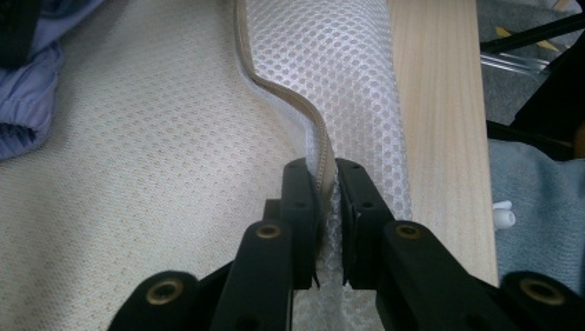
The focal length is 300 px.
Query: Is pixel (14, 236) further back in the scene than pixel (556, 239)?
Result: no
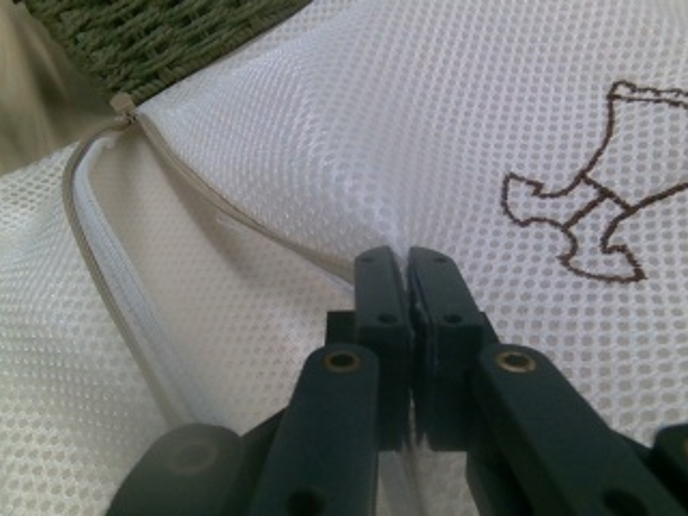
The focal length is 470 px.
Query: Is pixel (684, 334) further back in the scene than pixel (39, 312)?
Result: no
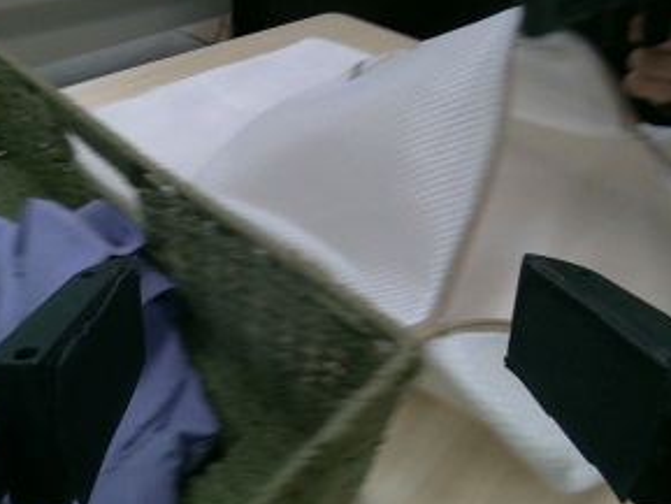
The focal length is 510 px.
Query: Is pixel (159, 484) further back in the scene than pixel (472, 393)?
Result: no
